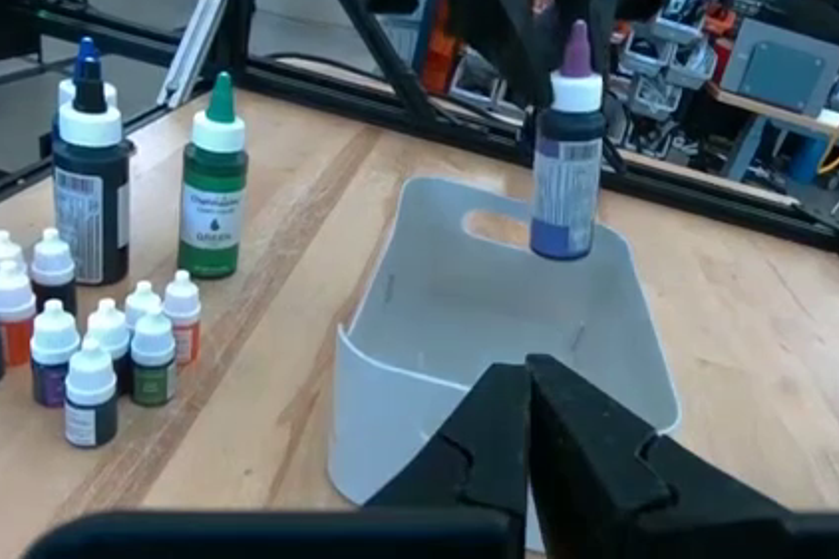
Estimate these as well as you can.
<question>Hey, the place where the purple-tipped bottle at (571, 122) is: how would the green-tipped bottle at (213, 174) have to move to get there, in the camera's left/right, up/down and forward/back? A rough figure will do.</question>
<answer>7 in to the right, 1 in up, 2 in back</answer>
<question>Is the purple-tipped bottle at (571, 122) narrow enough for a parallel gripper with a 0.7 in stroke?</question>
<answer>no</answer>
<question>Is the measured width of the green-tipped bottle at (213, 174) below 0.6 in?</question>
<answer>no</answer>
